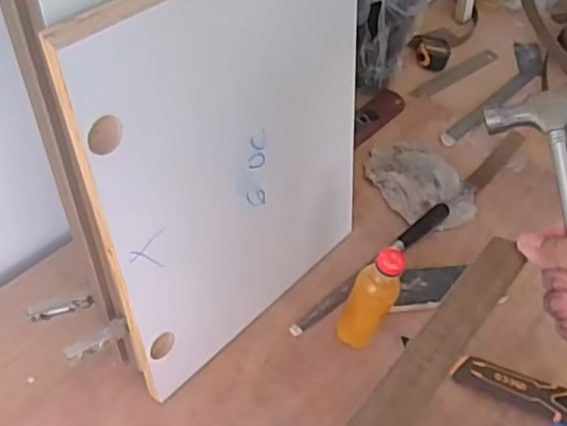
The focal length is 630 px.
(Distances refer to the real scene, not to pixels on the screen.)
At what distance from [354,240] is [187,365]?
326mm

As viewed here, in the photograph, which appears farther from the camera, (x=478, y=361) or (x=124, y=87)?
(x=478, y=361)

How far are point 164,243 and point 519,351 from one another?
52.4 centimetres

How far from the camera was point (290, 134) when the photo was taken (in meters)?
0.730

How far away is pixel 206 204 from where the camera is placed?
666 mm

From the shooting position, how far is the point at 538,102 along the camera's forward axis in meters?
0.505

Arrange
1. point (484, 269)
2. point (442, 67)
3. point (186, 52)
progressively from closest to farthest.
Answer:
point (484, 269) → point (186, 52) → point (442, 67)

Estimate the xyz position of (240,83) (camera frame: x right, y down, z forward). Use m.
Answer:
(-0.044, -0.131, 0.634)

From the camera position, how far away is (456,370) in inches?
32.82

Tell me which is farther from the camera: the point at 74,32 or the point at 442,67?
the point at 442,67

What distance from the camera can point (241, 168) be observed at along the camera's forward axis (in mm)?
690

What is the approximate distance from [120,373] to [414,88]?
766 millimetres

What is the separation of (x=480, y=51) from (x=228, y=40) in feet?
2.885

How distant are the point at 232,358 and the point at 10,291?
304 millimetres

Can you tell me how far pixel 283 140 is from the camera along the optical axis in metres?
0.725

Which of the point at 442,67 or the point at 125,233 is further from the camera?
the point at 442,67

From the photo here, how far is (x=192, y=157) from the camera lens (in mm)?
625

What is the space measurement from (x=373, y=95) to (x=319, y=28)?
1.582ft

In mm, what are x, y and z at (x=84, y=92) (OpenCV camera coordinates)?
(-159, -96, 489)

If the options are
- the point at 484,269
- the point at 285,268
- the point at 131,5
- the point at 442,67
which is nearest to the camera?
the point at 484,269

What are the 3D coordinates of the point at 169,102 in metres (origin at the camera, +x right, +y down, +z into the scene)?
(-0.104, -0.101, 0.570)

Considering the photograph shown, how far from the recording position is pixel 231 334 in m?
0.809

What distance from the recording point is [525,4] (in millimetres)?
1372
